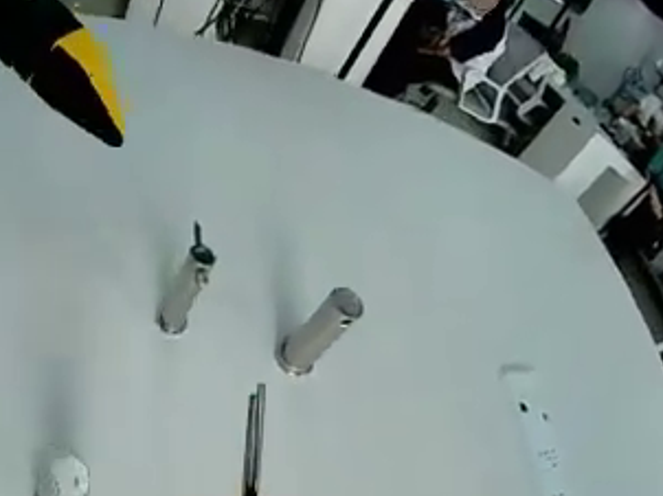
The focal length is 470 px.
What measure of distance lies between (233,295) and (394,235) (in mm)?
191

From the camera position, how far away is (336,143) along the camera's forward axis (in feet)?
1.631

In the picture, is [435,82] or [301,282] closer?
[301,282]

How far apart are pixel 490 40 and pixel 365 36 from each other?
2.746ft

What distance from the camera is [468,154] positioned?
0.713 meters

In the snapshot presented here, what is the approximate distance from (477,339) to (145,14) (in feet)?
6.808

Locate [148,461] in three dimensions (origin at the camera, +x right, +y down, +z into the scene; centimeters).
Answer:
(-8.5, 10.3, 19.3)

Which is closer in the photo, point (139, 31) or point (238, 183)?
point (238, 183)

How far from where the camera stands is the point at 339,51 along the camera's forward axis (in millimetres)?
2081

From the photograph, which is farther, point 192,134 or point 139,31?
point 139,31

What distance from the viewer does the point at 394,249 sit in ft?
1.376

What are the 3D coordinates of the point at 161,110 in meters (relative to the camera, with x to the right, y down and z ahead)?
(-0.145, -0.126, 0.383)

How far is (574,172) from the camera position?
3.124 metres

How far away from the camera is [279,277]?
1.056 feet

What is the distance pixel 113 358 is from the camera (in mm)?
218

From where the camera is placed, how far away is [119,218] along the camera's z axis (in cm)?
28.2

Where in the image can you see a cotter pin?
[255, 453]

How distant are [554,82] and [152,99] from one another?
3905 millimetres
